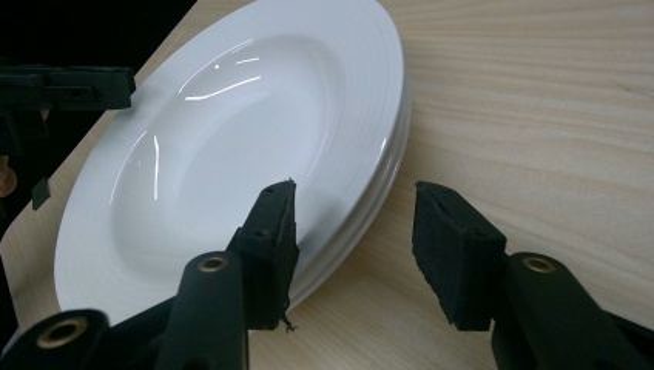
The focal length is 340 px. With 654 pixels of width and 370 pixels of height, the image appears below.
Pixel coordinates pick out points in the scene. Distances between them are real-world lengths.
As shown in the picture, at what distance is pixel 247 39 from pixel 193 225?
12.5 cm

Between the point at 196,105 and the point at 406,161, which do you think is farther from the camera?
the point at 196,105

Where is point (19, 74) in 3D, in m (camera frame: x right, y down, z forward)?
(-0.181, -0.066, 0.196)

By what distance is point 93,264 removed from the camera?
0.588 feet

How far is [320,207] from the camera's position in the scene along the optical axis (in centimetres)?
13.2

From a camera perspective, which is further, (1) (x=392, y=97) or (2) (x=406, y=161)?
(2) (x=406, y=161)

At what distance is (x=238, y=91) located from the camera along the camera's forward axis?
23.0 centimetres

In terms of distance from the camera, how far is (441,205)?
8.6 cm

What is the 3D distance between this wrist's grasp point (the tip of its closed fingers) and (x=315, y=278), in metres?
0.031

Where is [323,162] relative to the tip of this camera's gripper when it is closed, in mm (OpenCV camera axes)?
(-10, -18, 35)

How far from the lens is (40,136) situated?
229 millimetres

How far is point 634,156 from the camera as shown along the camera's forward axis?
0.415 feet

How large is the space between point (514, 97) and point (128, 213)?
0.735 feet

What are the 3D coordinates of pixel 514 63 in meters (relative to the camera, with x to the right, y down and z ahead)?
(0.096, -0.062, 0.168)

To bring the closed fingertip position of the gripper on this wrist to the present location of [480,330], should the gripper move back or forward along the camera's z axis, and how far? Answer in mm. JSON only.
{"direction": "back", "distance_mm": 36}

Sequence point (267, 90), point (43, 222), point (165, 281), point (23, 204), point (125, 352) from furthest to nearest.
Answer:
point (23, 204), point (43, 222), point (267, 90), point (165, 281), point (125, 352)

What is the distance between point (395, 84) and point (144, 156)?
174mm

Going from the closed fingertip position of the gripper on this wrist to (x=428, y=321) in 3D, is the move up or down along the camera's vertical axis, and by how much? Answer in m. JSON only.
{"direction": "down", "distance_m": 0.046}

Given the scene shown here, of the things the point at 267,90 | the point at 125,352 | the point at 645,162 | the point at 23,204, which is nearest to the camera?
the point at 125,352

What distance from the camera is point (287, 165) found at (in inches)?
7.55

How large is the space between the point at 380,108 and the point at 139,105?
18.3 centimetres

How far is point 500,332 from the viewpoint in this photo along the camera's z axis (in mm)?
70

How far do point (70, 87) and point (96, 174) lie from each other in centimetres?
5.6

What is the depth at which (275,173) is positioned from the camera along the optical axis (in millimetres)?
193

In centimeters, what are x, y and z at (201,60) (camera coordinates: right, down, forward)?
(-8.6, -8.7, 23.2)

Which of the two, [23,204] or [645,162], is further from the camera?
[23,204]

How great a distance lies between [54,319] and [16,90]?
7.85 inches
